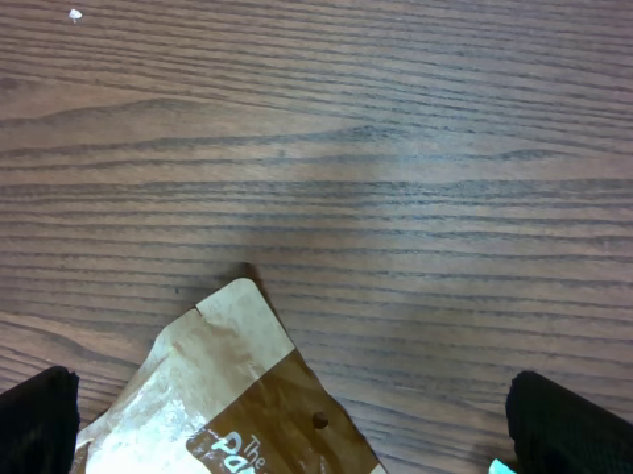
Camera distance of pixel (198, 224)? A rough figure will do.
0.21 m
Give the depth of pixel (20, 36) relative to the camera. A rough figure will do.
0.21 m
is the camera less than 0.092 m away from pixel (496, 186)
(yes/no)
no
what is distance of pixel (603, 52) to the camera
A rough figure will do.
0.19 m
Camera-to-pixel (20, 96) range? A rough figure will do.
0.21 m
